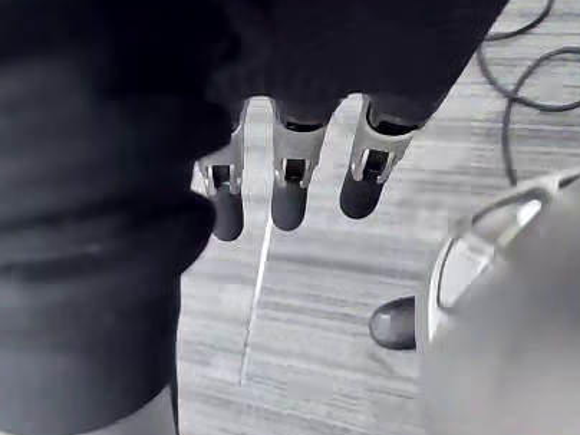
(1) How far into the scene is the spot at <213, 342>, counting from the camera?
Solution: 25.1 in.
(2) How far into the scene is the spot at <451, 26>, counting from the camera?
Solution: 2.9 in.
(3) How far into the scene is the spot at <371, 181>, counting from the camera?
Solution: 6.3 in.
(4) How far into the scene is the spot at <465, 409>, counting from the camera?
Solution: 5.1 in.
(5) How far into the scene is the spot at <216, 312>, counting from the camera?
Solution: 25.4 in.
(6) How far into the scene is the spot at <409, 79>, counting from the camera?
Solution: 3.2 in.
